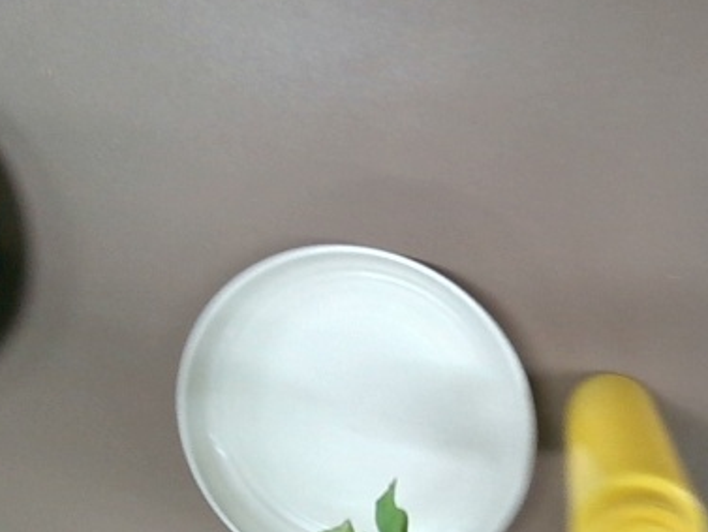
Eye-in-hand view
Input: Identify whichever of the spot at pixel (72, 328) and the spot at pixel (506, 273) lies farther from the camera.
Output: I'd go with the spot at pixel (72, 328).
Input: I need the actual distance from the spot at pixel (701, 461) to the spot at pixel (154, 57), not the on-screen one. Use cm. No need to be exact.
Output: I get 39 cm.
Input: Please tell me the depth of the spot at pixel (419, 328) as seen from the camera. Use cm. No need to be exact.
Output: The depth is 41 cm.
